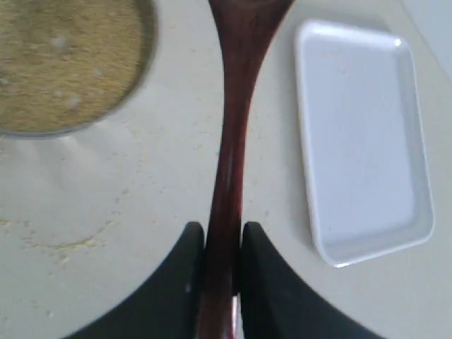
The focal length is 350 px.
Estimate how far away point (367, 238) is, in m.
0.38
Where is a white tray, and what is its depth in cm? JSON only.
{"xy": [366, 172], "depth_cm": 39.7}
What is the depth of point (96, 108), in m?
0.21
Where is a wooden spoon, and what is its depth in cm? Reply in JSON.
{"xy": [247, 22], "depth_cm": 11.4}
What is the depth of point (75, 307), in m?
0.24
